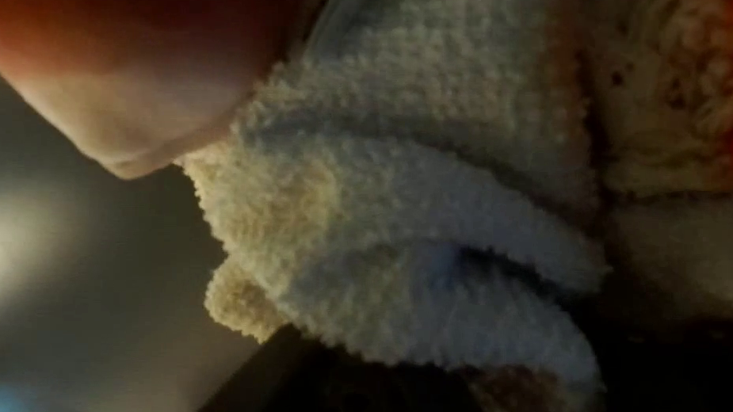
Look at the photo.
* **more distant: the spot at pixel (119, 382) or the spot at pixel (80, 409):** the spot at pixel (80, 409)
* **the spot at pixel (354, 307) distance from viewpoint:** 4 inches
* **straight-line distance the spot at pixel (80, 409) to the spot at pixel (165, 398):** 5 inches
